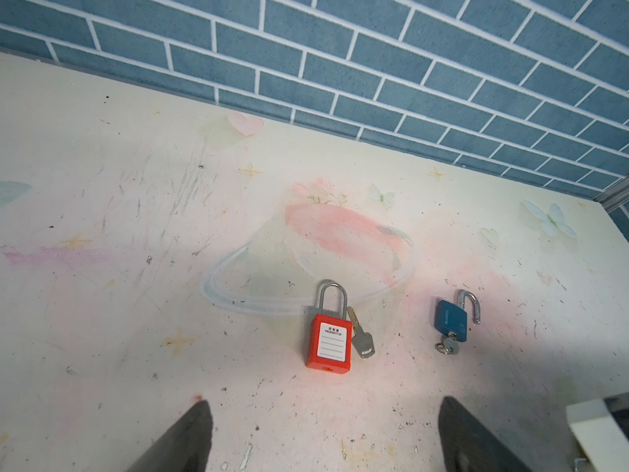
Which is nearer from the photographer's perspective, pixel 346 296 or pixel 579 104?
pixel 346 296

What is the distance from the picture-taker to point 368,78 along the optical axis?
43.1 centimetres

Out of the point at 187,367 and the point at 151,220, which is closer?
the point at 187,367

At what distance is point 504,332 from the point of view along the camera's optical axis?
33.0 centimetres

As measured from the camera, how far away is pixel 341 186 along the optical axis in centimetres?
39.8

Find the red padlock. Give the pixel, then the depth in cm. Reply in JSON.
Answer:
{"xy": [330, 341], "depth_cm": 24.5}

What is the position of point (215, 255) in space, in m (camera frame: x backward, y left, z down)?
(-0.288, 0.107, 0.021)

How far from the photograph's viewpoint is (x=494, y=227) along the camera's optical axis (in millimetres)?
442

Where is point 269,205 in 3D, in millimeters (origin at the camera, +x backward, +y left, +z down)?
(-344, 57, -33)

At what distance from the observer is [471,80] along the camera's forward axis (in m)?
0.432

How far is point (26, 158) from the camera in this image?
0.977 feet

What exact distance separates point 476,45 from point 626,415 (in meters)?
0.441

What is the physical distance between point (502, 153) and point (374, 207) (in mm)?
348

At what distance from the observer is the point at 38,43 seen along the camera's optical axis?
40.1 centimetres

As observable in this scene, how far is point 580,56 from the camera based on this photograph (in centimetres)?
40.5

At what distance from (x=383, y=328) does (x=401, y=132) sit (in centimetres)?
36.0

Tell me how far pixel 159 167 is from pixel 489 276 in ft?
1.535

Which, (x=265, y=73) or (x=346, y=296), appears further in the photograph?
(x=265, y=73)
